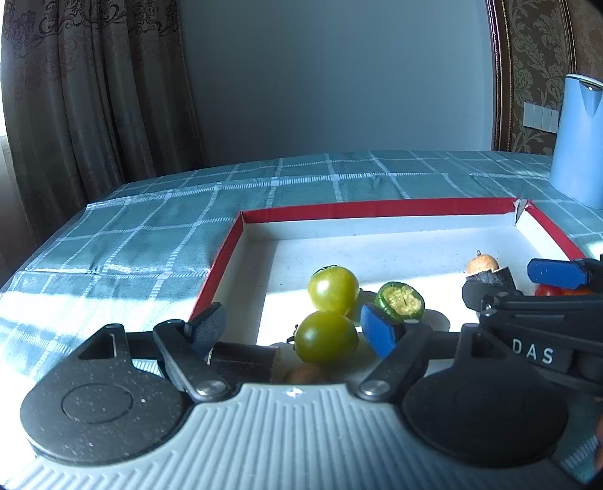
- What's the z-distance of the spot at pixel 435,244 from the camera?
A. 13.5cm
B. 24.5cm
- B
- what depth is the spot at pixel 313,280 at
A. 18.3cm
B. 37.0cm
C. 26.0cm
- A
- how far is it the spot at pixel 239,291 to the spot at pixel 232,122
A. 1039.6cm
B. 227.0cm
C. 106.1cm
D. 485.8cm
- C
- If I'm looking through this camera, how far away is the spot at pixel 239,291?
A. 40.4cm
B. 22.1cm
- B
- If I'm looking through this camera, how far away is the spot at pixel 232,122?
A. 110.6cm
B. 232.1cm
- A
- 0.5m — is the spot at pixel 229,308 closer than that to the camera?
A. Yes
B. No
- A
